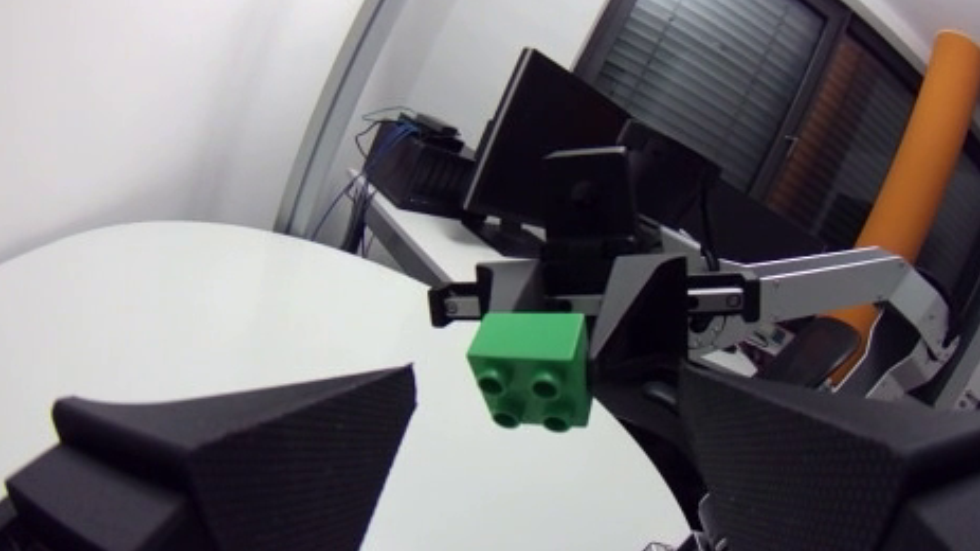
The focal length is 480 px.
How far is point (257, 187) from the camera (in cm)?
103.7
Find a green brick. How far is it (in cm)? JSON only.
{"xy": [528, 371], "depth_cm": 13.0}
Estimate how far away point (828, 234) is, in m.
2.832
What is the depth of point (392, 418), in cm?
10.1
